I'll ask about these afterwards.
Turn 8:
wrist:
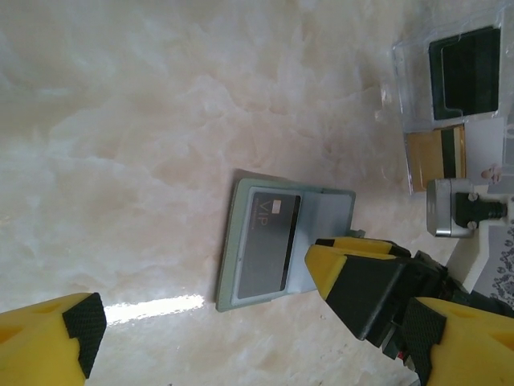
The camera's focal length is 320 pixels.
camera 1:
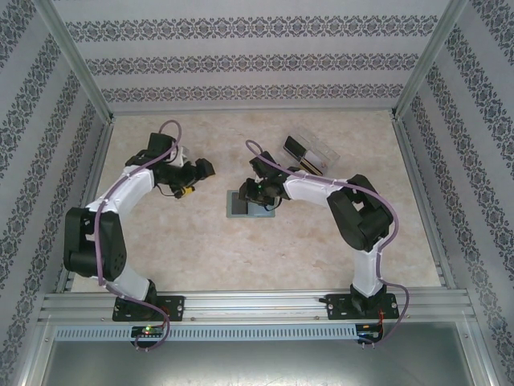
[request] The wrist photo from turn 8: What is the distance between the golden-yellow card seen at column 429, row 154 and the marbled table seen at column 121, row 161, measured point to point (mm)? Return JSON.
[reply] {"result_mm": 341}
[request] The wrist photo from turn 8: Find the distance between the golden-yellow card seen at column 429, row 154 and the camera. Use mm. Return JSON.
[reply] {"result_mm": 368}
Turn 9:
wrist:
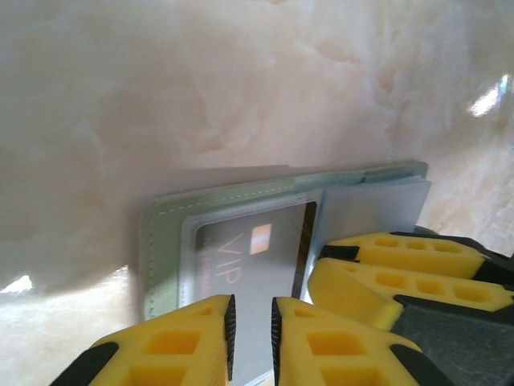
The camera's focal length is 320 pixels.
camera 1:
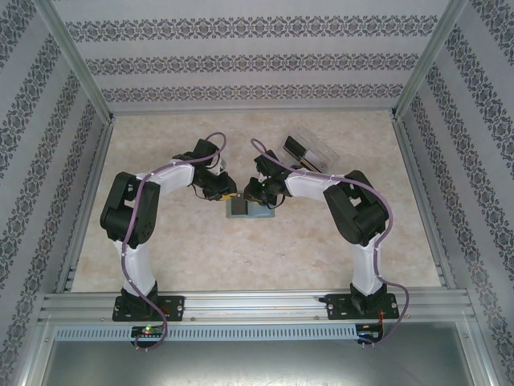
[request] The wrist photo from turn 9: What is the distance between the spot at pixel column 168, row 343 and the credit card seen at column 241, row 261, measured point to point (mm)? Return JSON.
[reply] {"result_mm": 45}
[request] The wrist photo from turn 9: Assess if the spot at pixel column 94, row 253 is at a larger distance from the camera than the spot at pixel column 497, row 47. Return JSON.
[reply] {"result": false}
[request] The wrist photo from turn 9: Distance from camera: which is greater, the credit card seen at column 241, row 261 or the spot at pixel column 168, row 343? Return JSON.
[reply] {"result": "credit card seen at column 241, row 261"}
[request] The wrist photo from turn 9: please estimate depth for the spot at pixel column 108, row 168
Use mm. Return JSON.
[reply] {"result_mm": 84}
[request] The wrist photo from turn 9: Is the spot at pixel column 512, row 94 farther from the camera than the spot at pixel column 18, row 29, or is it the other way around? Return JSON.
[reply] {"result": "spot at pixel column 512, row 94"}
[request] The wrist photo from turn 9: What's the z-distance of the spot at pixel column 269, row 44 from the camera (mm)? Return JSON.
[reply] {"result_mm": 97}
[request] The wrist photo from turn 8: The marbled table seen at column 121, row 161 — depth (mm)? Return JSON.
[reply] {"result_mm": 182}
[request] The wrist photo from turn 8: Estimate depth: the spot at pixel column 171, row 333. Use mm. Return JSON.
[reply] {"result_mm": 227}
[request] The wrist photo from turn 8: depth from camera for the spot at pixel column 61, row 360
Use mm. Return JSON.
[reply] {"result_mm": 75}
